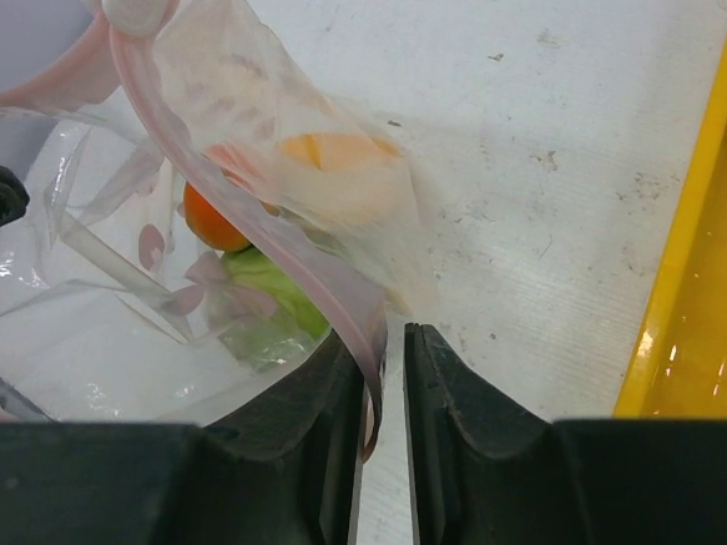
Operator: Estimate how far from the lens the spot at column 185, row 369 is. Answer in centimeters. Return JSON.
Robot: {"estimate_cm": 44.0}
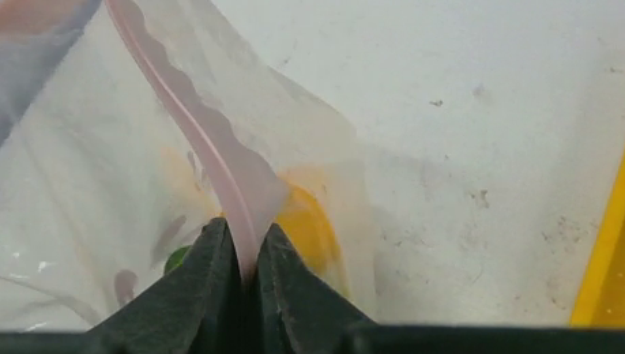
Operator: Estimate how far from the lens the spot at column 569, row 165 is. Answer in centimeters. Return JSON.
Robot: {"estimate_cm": 47.7}
